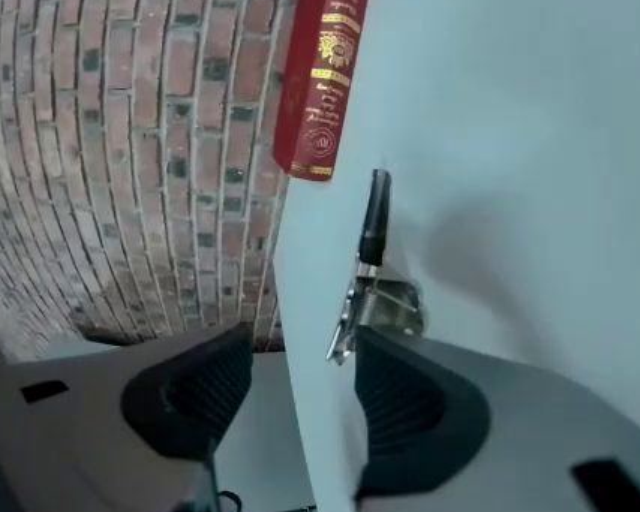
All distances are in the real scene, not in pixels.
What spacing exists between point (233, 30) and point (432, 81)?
346 mm

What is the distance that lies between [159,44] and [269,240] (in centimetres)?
45.2

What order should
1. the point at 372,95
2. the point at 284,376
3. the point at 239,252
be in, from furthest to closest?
1. the point at 284,376
2. the point at 239,252
3. the point at 372,95

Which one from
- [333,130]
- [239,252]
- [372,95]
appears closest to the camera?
[372,95]

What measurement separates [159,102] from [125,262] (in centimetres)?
40.3

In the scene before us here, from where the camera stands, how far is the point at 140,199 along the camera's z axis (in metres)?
0.37

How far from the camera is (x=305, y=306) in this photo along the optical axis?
0.32 metres

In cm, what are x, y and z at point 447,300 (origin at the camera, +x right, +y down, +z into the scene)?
(6.5, 2.4, 10.9)

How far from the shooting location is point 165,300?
1.879ft

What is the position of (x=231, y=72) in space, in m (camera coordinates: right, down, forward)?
(-0.143, -0.298, 0.278)

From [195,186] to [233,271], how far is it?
24.8cm

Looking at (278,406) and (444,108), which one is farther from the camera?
(278,406)

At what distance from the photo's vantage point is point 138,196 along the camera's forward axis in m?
0.37

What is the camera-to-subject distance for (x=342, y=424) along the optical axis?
0.20 m

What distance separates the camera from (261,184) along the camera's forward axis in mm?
430

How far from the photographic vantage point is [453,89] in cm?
9.2

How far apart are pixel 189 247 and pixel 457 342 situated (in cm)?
53.4

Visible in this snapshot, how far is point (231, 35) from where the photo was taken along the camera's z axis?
237 millimetres

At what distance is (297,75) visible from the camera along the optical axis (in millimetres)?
214

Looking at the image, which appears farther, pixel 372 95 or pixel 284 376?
pixel 284 376

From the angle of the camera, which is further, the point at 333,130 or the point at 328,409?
the point at 328,409

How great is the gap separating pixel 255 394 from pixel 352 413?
567 mm

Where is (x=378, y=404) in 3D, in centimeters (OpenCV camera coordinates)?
(2.4, 6.0, 8.3)
